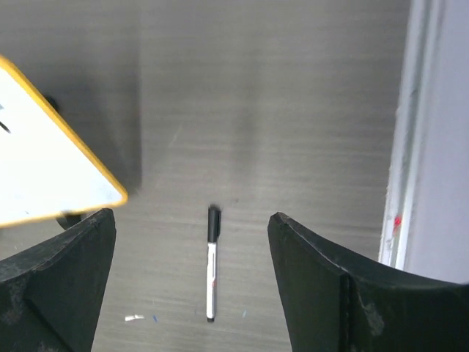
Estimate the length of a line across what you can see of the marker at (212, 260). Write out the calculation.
True span ~ 14.8 cm
Edge pixels: (210, 322), (214, 205)
Span in the image = sqrt((214 - 210)**2 + (322 - 205)**2) = 117 px
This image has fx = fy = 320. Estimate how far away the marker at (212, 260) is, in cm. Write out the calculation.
Distance from the camera = focal length * true span / span in the image = 320 * 14.8 / 117 = 40.5 cm
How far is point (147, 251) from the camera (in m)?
0.397
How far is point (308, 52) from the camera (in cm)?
33.7
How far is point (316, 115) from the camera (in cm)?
34.4
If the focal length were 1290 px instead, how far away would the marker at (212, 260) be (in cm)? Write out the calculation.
Distance from the camera = focal length * true span / span in the image = 1290 * 14.8 / 117 = 163.2 cm
